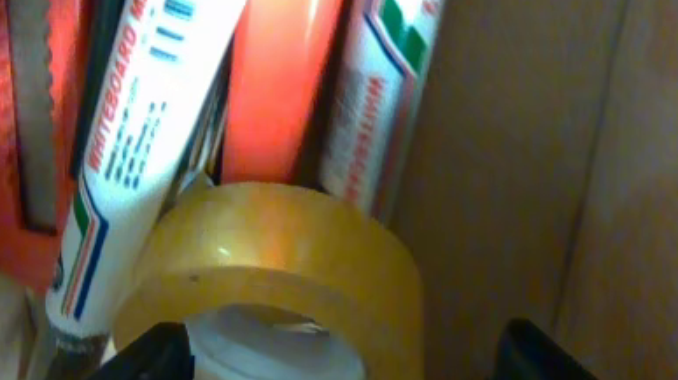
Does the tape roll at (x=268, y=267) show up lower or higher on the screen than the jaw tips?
higher
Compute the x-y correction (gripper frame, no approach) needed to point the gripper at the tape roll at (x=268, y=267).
0.9 centimeters to the left and 1.7 centimeters up
